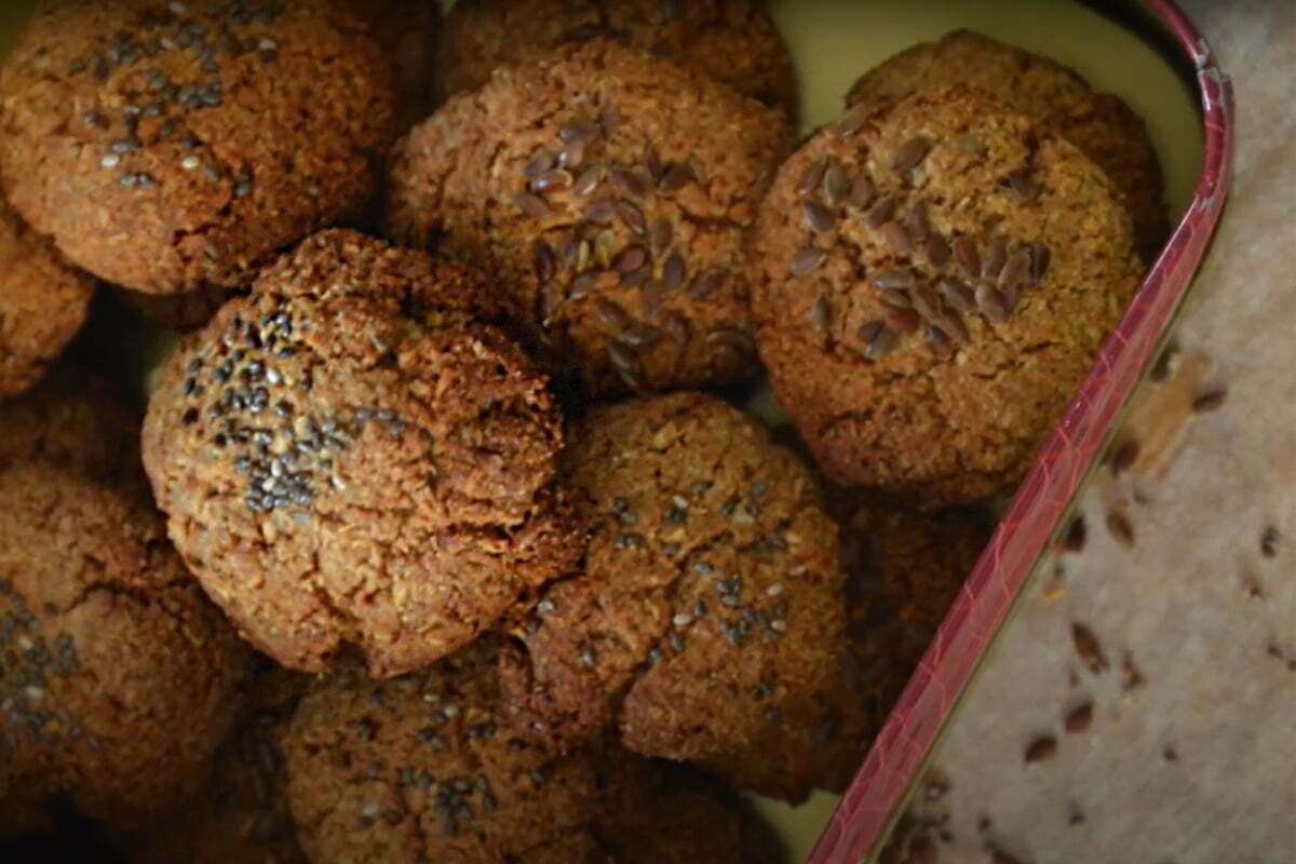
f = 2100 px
The camera is separated from the round cookie at (361,456) by 26.0 centimetres.
Measured from the camera, the spot at (387,390) is 26.0 centimetres away.
The camera's distance to the spot at (1048,3) comes out to 29.3 centimetres.
The camera is separated from the spot at (1190,405) by 25.5 centimetres.
The estimated distance from the spot at (1048,3) to the round cookie at (361,456) is 11.6 centimetres.
The straight-line distance between the spot at (888,387) and the spot at (387,390) is 6.7 centimetres.
